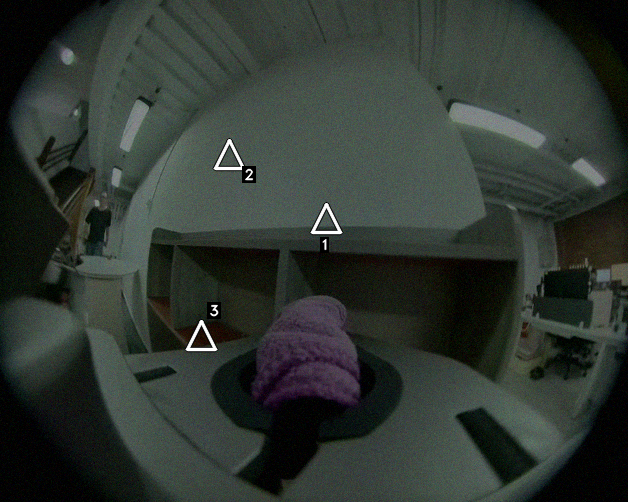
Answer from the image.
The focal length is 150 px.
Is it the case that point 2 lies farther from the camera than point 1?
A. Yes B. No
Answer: A. Yes
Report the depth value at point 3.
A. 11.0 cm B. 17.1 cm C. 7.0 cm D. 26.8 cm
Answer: D. 26.8 cm
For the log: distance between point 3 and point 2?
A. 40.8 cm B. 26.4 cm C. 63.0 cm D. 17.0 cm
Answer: C. 63.0 cm
